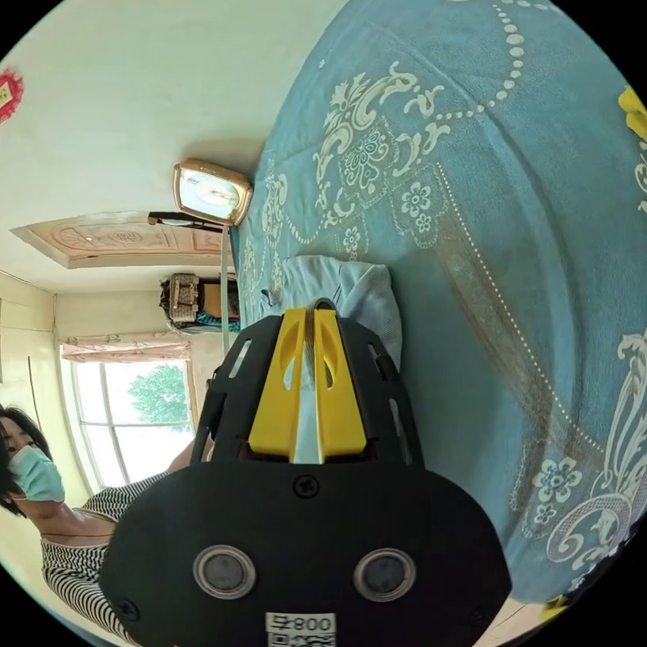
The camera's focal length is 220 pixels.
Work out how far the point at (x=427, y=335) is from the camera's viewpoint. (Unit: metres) It's about 0.21 metres away.
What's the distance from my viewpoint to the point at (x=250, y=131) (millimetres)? It's roughly 654 millimetres from the lens.
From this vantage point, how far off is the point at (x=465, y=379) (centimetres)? Its depth is about 17 centimetres.
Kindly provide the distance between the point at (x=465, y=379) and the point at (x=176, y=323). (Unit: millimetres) Straight line: 3049 millimetres.
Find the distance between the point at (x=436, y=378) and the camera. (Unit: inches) That's 8 inches.
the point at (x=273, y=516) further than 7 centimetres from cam no
